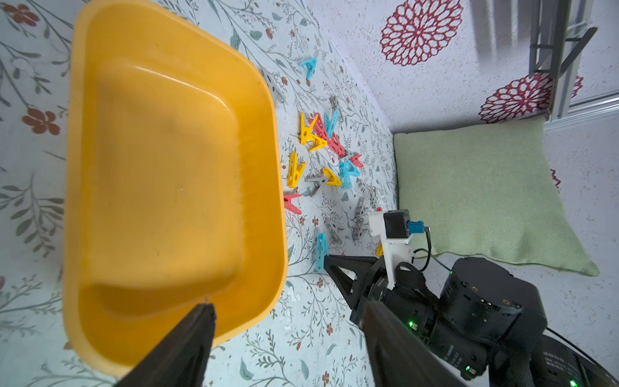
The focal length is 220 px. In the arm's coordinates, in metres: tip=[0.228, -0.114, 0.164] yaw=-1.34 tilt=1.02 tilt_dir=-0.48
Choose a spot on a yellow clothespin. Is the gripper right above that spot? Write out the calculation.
Yellow clothespin: at (295, 171)
Spot straight below the gripper: (173, 280)
Offset right in the picture ≈ 0.160 m
Offset up in the picture ≈ 0.135 m
Picture right, in the arm's axes = (cos(yaw), sin(yaw)) = (cos(-1.34), sin(-1.34)) = (0.229, -0.973)
Picture up, in the arm's axes = (-sin(yaw), cos(yaw)) = (0.973, 0.229)
Move = offset right × picture right + offset up × picture up = 0.160 × (0.229, -0.973) + 0.135 × (0.973, 0.229) = (0.168, -0.125) m
Target = tip + move = (0.228, -0.114) + (0.168, -0.125) = (0.396, -0.239) m
Length of the move = √(0.168² + (-0.125)²) = 0.209 m
Lined up (within 0.02 m)? 0.209 ≥ 0.02, so no
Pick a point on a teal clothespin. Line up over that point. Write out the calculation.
Teal clothespin: at (308, 63)
Spot straight below the gripper: (173, 280)
Offset right in the picture ≈ 0.206 m
Offset up in the picture ≈ 0.354 m
Picture right, in the arm's axes = (cos(yaw), sin(yaw)) = (cos(-1.34), sin(-1.34)) = (0.229, -0.973)
Picture up, in the arm's axes = (-sin(yaw), cos(yaw)) = (0.973, 0.229)
Move = offset right × picture right + offset up × picture up = 0.206 × (0.229, -0.973) + 0.354 × (0.973, 0.229) = (0.392, -0.119) m
Target = tip + move = (0.228, -0.114) + (0.392, -0.119) = (0.620, -0.233) m
Length of the move = √(0.392² + (-0.119)²) = 0.410 m
Lined up before moving (within 0.02 m)? 0.410 ≥ 0.02, so no
